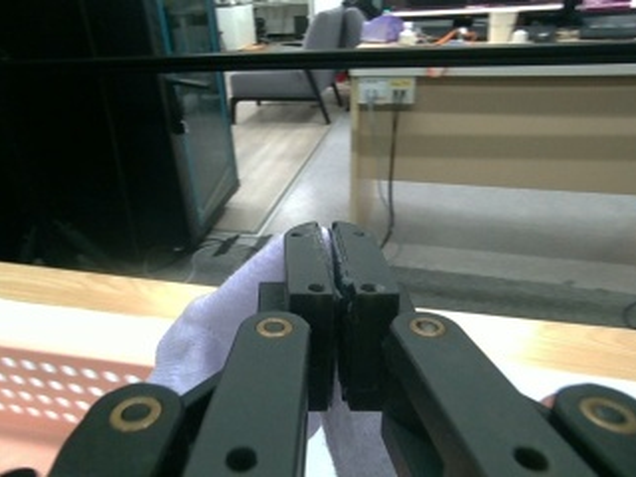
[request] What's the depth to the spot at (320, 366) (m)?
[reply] 0.08
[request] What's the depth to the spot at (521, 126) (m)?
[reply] 1.32
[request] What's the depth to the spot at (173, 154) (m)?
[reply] 1.43
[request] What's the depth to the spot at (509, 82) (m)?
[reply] 1.26
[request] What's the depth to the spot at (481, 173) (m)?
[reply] 1.42
